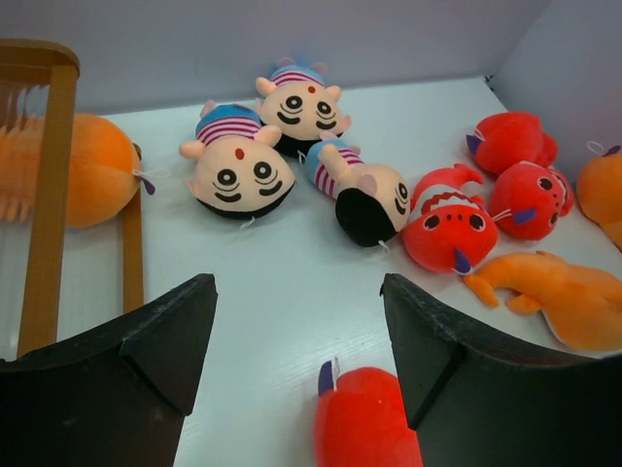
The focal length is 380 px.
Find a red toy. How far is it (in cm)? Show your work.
Location: (532, 195)
Edge pixels: (501, 173), (555, 222)
Apparent size = √((555 - 501)² + (222 - 173)²) = 73 px
Physical size ≈ 10.5 cm
Distance from the camera = focal length × physical size / apparent size = 380 × 10.5 / 73 = 54.7 cm
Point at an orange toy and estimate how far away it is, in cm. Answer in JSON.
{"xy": [577, 297], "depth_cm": 48.9}
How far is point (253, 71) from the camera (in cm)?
59.0
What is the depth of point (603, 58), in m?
0.669
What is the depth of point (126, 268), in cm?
42.7
